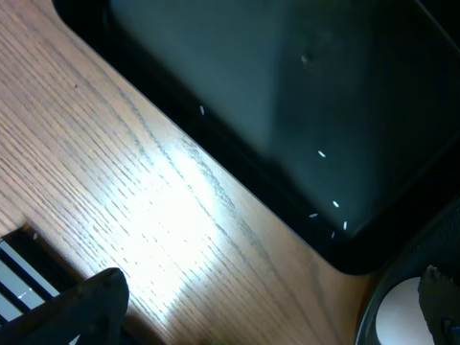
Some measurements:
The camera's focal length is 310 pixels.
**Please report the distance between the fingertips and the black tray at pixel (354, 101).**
approximately 17.2 cm

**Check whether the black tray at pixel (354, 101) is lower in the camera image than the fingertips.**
no

